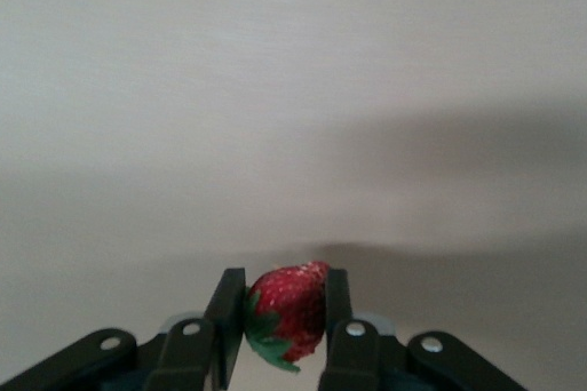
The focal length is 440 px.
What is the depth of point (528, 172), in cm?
18.2
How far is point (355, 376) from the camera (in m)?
0.093
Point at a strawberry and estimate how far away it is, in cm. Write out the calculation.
Position in the image: (284, 303)
Edge pixels: (281, 367), (288, 267)
Apparent size = √((288 − 281)² + (367 − 267)²) = 100 px
True size ≈ 3.3 cm
Distance = focal length × true size / apparent size = 440 × 3.3 / 100 = 14.5 cm
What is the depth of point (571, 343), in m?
0.185
